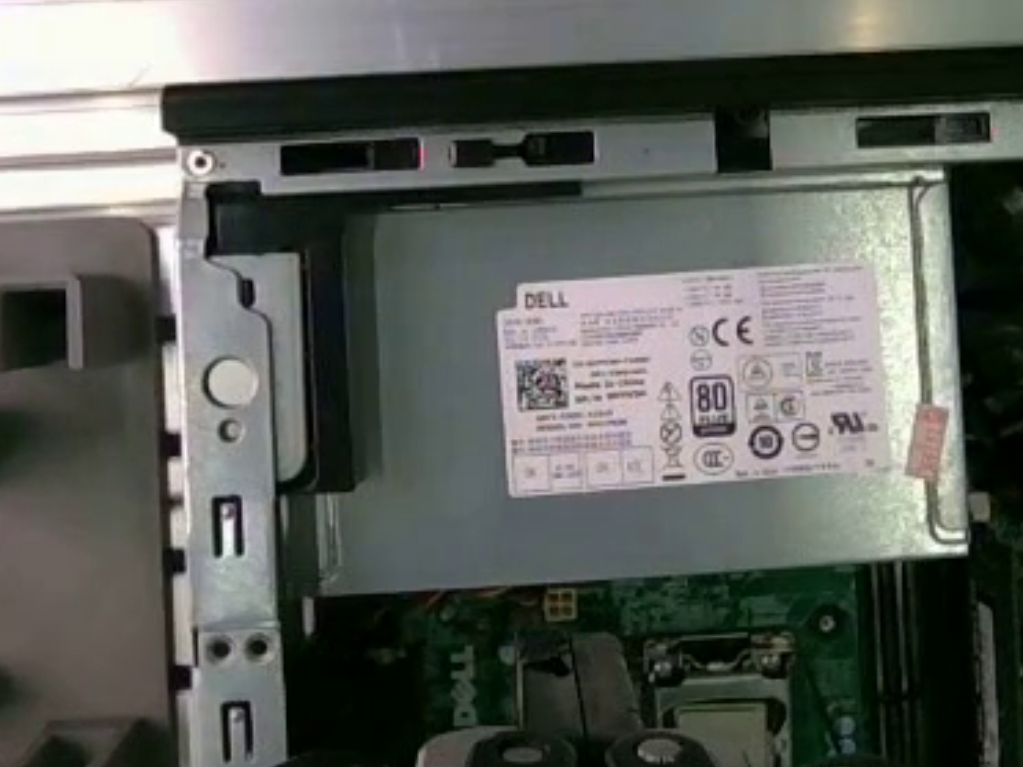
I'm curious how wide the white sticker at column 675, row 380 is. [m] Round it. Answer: Approx. 0.04 m.
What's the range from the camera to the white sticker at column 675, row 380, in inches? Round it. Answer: Approx. 9 in.
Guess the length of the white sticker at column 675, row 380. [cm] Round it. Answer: Approx. 8 cm.
